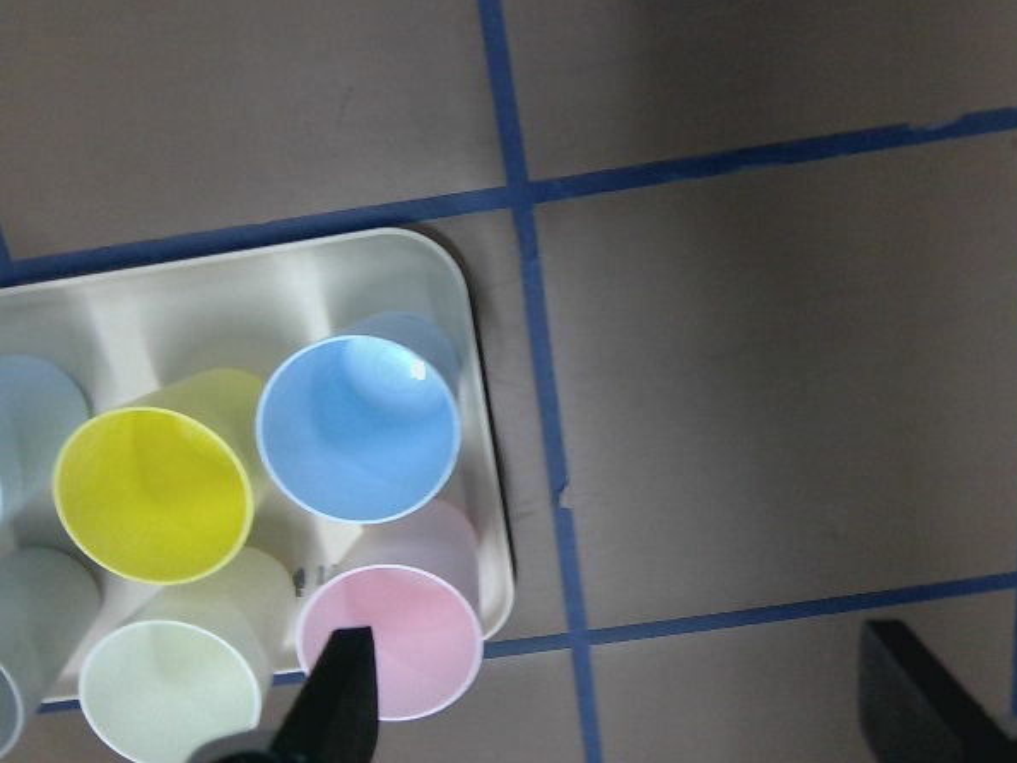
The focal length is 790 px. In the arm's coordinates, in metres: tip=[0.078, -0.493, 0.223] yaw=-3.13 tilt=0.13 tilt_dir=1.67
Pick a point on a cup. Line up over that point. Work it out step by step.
Cup: at (158, 479)
Spot straight below the gripper: (574, 359)
Gap right in the image ~ -0.185 m
Gap up in the image ~ -0.039 m
Image right, in the arm's axes = (cos(yaw), sin(yaw)) = (cos(-3.13), sin(-3.13)) = (-1.000, -0.012)
Image up, in the arm's axes = (-sin(yaw), cos(yaw)) = (0.012, -1.000)
Move = gap right * image right + gap up * image up = -0.185 * (-1.000, -0.012) + (-0.039) * (0.012, -1.000) = (0.185, 0.041) m
Target = tip + move = (0.078, -0.493) + (0.185, 0.041) = (0.263, -0.452) m
Distance to move = sqrt(0.185**2 + 0.041**2) = 0.189 m
Already lined up (within 0.02 m)? 0.189 >= 0.02, so no
